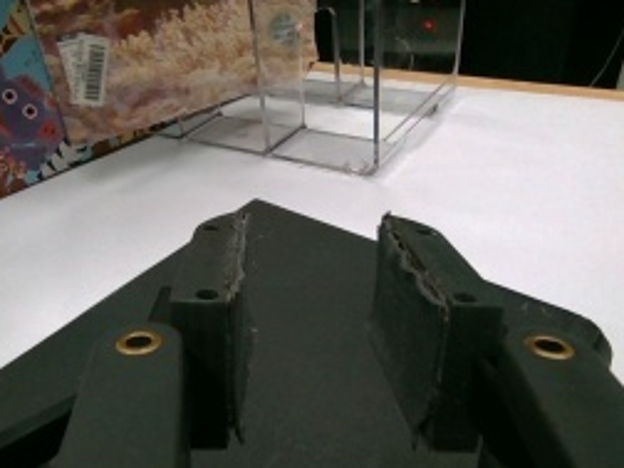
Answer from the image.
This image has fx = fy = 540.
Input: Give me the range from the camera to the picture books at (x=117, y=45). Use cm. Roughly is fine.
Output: 33 cm.
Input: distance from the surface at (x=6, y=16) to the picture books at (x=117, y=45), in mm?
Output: 73 mm.
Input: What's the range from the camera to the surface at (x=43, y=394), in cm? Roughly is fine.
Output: 16 cm.
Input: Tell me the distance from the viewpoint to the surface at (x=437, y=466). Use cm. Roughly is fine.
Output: 13 cm.
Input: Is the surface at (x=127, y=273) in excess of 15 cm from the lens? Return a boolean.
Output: True
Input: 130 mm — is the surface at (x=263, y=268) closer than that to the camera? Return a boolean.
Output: False
